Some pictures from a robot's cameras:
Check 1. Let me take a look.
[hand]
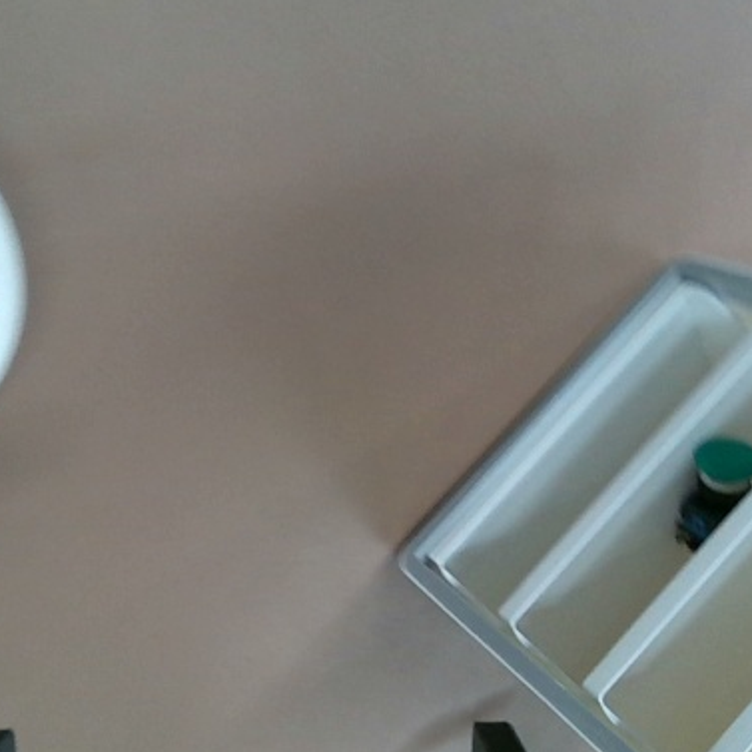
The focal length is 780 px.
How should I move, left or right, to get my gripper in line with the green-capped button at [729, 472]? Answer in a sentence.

I'd say right.

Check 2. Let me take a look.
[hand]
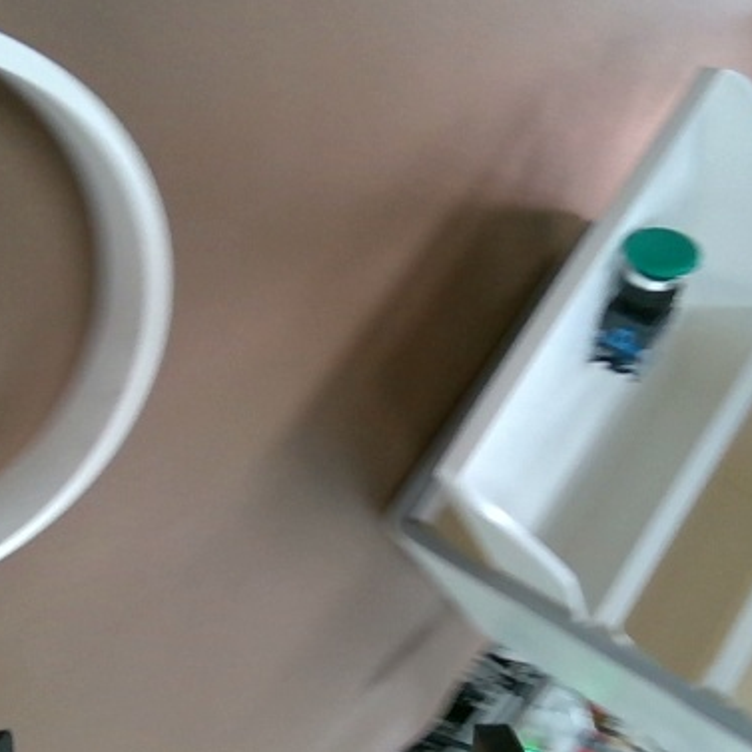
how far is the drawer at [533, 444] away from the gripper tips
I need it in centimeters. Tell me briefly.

Approximately 34.5 cm.

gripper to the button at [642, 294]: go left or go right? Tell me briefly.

From what I can see, right.

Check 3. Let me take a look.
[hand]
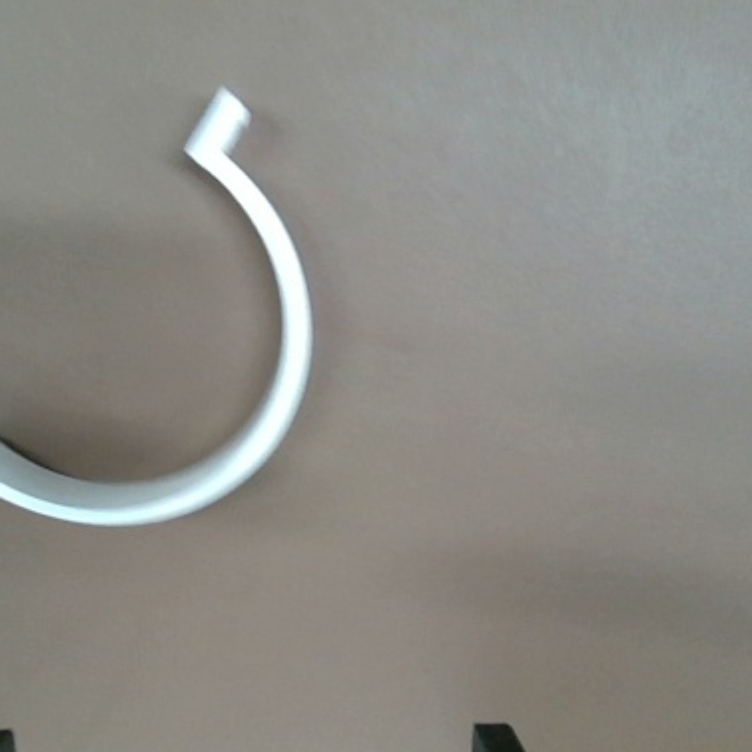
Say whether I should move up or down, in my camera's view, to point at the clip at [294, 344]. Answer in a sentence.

That's a move up.

